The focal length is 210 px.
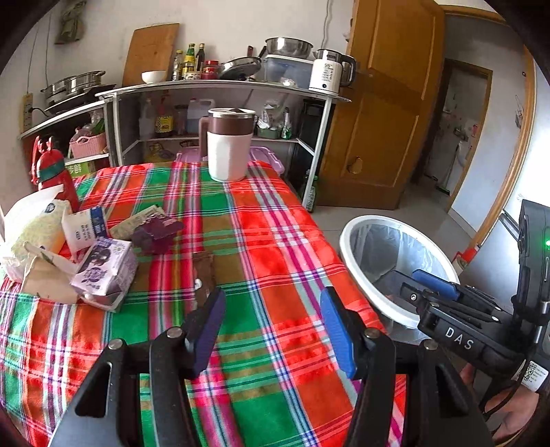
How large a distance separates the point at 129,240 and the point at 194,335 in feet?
0.704

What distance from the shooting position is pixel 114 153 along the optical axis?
0.722 metres

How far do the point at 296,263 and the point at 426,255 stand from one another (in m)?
0.292

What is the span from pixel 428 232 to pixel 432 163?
67.75 inches

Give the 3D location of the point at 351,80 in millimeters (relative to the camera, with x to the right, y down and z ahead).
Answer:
(369, -727, 739)

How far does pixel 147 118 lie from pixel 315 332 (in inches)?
49.05

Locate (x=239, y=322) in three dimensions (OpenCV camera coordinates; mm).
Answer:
(-30, 79, 182)

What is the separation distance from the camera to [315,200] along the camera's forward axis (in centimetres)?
124.1

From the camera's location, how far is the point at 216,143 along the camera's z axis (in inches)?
13.18

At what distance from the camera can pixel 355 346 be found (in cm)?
6.9

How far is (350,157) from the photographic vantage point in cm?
117.4

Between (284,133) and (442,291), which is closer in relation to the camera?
(442,291)

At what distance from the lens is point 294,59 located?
2.616ft

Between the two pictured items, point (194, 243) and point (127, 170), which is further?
point (127, 170)

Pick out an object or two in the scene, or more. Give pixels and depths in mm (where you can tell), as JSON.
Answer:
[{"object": "brown band", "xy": [231, 125]}, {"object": "purple-printed carton", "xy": [103, 272], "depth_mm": 153}, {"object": "flat brown sachet", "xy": [205, 272], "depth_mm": 211}, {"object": "dark purple wrapper", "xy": [156, 234], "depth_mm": 199}]

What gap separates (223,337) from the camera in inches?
6.60

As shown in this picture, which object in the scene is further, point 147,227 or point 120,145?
point 120,145

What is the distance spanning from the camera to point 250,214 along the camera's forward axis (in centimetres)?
31.3
